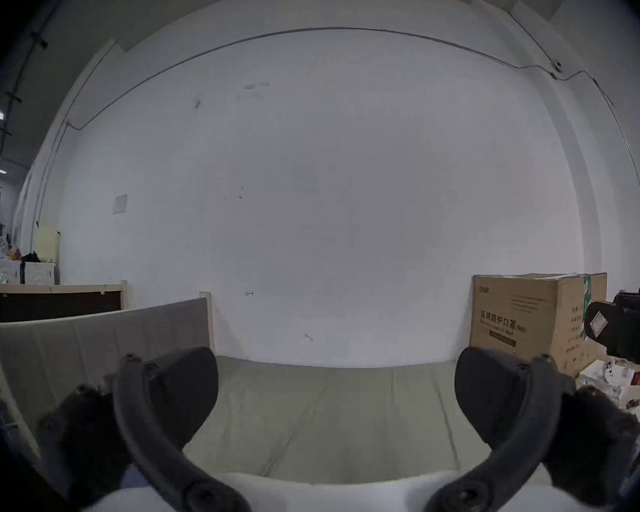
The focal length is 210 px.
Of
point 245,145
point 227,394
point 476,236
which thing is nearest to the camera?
point 227,394

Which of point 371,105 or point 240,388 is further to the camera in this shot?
point 371,105

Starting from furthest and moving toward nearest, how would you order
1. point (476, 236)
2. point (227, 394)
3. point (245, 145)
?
1. point (245, 145)
2. point (476, 236)
3. point (227, 394)

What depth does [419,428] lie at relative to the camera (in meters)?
0.497

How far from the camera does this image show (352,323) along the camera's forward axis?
3.492 feet

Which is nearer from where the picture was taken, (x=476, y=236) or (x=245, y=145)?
(x=476, y=236)

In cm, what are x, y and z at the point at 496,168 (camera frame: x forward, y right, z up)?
(99.2, 114.4, 57.4)

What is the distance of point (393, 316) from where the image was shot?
3.429 ft

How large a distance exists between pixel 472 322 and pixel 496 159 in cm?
107.6

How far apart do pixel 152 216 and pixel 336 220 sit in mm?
1317

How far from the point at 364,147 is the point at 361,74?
0.656 m

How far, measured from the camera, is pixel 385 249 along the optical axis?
1.068 meters

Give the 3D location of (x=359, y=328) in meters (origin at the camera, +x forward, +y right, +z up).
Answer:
(1.059, 0.201, -0.380)

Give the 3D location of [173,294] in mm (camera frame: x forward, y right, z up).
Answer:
(1179, -961, -252)

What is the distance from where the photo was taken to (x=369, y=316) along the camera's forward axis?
3.471ft

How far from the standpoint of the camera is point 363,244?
1.081 m

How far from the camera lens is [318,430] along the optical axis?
0.543 meters

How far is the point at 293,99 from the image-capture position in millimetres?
1162

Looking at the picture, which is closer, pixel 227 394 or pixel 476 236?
pixel 227 394

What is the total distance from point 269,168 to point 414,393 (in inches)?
53.32

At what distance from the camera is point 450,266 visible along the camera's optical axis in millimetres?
1025

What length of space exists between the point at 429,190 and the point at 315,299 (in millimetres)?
869

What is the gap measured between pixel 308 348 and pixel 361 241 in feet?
2.095
